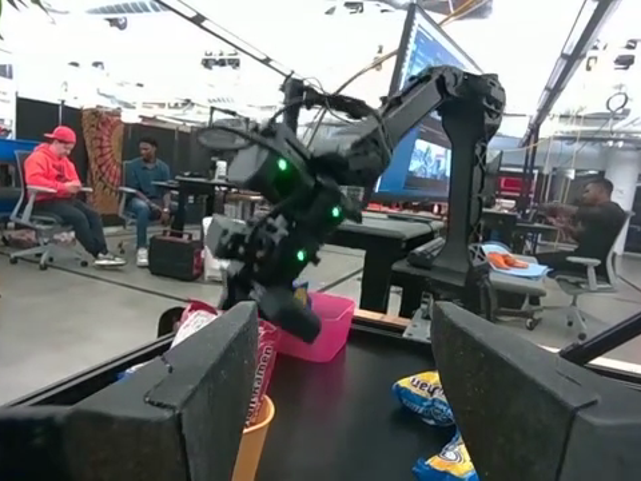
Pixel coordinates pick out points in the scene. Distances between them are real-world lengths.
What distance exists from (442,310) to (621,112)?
204.44 inches

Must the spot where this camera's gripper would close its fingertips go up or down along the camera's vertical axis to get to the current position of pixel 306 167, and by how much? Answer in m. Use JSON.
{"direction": "up", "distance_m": 0.093}

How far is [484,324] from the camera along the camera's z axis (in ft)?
0.297

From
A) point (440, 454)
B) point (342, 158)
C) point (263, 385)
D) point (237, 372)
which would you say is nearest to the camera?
point (237, 372)

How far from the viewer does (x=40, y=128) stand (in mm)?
4941

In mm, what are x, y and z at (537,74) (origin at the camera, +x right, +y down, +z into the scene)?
(2004, -1538, 4050)

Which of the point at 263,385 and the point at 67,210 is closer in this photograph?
the point at 263,385

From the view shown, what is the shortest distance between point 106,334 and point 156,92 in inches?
141.46

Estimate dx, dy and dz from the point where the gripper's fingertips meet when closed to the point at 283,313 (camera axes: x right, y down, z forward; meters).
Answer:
(-0.040, 0.046, 0.283)

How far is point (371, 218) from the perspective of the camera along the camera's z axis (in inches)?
53.42

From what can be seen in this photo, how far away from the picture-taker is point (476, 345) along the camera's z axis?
8.4 centimetres

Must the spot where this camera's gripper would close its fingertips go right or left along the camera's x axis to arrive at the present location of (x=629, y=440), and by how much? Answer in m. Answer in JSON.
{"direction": "right", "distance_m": 0.029}

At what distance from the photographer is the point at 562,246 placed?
3.755 metres

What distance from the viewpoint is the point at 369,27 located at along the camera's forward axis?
454.5 cm

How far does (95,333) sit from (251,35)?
3.599 m

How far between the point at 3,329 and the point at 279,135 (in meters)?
3.053

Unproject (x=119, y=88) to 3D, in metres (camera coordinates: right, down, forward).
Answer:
(-2.528, -1.904, 5.342)

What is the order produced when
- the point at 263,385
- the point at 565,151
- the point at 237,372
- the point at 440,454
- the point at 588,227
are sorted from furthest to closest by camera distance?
the point at 565,151 → the point at 588,227 → the point at 440,454 → the point at 263,385 → the point at 237,372

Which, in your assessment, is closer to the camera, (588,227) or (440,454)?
(440,454)

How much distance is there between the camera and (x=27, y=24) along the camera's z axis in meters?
4.943

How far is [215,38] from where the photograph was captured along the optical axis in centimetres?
496.6

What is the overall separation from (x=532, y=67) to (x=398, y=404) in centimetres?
436.5

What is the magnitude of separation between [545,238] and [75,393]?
399.3cm

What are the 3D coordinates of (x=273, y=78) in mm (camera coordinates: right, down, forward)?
(-548, -1859, 4952)

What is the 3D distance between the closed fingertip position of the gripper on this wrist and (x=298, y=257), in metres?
0.337

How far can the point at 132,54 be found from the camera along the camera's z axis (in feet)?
17.053

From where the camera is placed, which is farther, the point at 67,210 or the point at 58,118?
the point at 58,118
